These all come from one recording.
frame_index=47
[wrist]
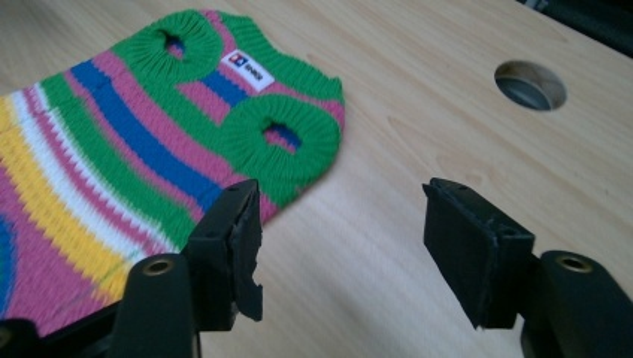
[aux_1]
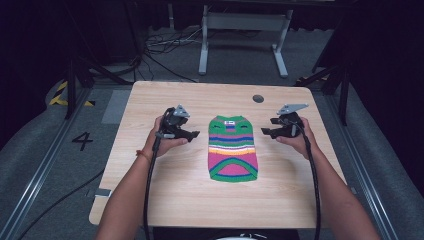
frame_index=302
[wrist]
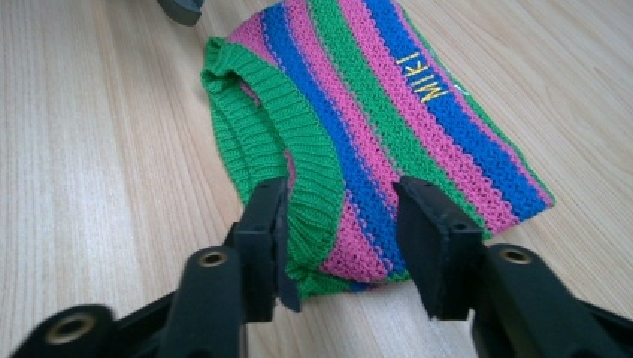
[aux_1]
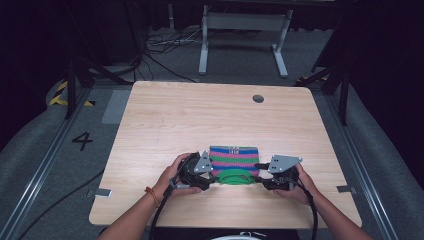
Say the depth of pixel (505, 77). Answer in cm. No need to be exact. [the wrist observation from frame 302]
roughly 23 centimeters

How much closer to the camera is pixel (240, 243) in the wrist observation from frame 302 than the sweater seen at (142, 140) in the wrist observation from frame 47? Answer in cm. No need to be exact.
11 centimeters

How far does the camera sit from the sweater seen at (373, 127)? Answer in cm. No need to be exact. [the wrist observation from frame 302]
roughly 16 centimeters

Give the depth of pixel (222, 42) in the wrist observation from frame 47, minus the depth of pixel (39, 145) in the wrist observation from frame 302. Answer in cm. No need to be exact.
7 centimeters

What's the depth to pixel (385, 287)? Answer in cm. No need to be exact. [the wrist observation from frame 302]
roughly 14 centimeters

